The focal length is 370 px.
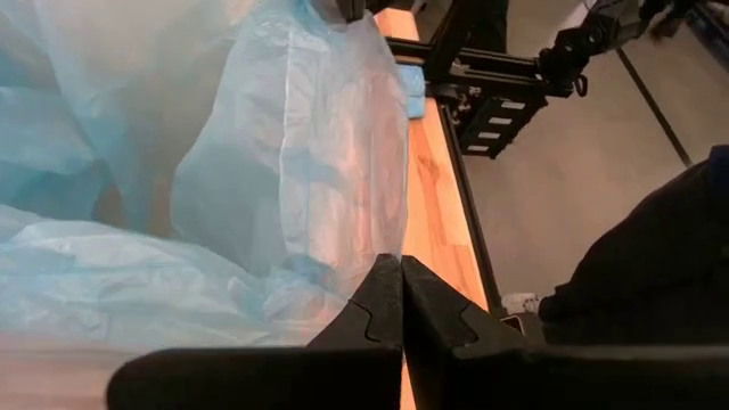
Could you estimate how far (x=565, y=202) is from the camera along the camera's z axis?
158.3 cm

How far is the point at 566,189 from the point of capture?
63.95 inches

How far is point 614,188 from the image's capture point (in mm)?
1712

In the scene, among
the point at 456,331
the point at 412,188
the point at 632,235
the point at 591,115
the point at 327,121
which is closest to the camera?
the point at 456,331

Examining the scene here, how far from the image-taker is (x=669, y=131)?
80.77 inches

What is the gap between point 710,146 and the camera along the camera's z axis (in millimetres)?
2086

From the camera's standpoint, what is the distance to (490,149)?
2.556 feet

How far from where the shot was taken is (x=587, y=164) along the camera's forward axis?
1743 mm

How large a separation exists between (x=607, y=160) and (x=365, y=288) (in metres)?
2.10

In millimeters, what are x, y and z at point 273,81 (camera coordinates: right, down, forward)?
(-37, -51, 147)

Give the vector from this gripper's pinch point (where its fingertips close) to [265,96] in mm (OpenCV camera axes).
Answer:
(-51, -64, 38)

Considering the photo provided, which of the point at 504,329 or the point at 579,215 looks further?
the point at 579,215

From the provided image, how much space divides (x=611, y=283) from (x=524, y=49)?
166.7 cm

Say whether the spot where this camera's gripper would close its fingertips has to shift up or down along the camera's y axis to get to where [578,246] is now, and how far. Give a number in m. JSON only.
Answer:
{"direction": "down", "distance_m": 0.134}

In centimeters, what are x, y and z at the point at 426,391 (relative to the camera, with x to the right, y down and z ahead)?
(1.2, 3.7, 7.4)

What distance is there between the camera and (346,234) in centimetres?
13.3

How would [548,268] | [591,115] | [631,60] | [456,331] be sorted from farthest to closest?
[631,60] > [591,115] > [548,268] > [456,331]

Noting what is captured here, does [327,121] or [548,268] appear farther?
[548,268]

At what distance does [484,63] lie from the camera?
0.64 metres

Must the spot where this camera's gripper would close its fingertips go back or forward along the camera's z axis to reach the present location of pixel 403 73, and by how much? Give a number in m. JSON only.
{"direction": "forward", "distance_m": 0.459}

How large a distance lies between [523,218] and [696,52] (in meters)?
2.39

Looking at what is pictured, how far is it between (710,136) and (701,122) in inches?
4.03

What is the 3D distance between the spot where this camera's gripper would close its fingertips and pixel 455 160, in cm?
46.9

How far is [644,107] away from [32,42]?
2.67 meters

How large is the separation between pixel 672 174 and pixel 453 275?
204.3cm

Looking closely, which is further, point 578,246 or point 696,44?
point 696,44

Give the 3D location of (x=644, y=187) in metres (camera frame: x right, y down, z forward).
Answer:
(1.342, -0.104, 1.772)
